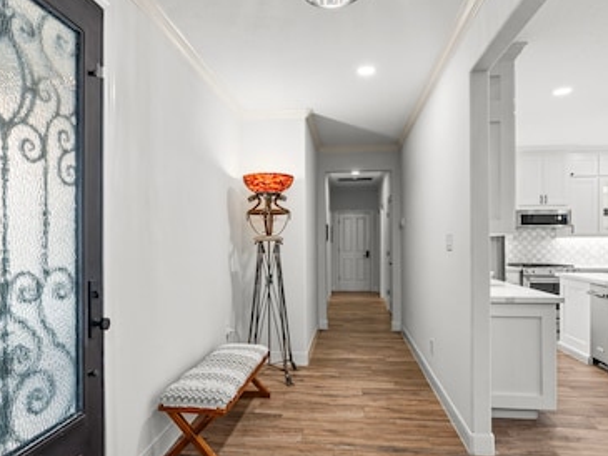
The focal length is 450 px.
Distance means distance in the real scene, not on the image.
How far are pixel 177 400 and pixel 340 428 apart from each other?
1142 mm

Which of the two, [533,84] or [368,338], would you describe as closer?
[533,84]

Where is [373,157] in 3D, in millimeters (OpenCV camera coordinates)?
(953, -959, 6232)

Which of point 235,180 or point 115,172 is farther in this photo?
point 235,180

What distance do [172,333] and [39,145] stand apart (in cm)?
143

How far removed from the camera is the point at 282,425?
2.95m

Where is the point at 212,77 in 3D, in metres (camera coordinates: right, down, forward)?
(-0.71, -1.16, 3.51)

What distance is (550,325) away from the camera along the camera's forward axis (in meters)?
2.95

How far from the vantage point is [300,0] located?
8.05 feet

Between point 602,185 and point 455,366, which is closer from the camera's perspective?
point 455,366

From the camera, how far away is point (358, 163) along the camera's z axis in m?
6.21

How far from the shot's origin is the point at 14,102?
1482mm

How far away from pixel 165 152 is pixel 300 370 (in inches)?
101

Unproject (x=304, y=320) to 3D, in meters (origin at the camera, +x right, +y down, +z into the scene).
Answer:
(0.00, 0.93, 4.48)

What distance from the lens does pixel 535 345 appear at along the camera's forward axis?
2.98 metres

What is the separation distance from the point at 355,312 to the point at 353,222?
3425 millimetres

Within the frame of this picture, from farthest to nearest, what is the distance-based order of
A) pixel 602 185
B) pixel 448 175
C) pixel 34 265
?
1. pixel 602 185
2. pixel 448 175
3. pixel 34 265

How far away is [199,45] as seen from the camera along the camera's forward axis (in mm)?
3005

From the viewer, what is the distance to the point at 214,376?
2536 mm

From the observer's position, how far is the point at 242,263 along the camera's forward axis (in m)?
4.37

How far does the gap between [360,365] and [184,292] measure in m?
2.28

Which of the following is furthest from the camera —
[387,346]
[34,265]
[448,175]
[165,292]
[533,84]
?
[387,346]

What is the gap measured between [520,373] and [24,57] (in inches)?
126
